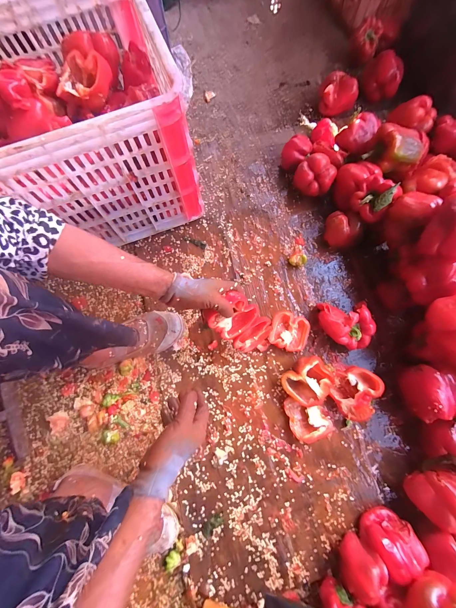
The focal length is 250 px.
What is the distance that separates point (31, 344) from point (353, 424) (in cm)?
57.7

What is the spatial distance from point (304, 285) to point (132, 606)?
28.15 inches

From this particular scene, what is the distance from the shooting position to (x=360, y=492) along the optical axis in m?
0.504

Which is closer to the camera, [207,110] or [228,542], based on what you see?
[228,542]

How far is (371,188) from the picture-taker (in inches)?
21.43

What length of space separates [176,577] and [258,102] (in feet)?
4.051

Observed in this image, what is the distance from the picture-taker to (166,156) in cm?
45.2

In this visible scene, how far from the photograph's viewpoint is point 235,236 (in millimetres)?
639

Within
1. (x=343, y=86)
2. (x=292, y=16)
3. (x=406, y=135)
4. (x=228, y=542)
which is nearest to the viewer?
(x=228, y=542)

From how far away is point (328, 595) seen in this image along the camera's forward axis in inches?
17.04

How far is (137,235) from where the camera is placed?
2.005ft

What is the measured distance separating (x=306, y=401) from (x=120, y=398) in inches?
15.37

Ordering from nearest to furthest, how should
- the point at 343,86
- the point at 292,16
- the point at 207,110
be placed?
the point at 207,110 < the point at 343,86 < the point at 292,16

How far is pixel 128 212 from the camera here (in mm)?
532

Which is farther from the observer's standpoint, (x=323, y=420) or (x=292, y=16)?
(x=292, y=16)

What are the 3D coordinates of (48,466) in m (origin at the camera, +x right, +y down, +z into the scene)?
(-0.368, 0.334, 0.522)

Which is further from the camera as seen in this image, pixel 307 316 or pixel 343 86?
pixel 343 86

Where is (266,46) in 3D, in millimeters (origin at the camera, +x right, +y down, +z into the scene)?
(133, -900, 891)

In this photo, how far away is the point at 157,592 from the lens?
0.476m

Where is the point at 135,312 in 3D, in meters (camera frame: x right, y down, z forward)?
(-0.222, 0.020, 0.609)

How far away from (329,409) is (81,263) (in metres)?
0.536

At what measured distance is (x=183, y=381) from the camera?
55.3 cm

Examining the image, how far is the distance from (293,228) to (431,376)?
427 millimetres
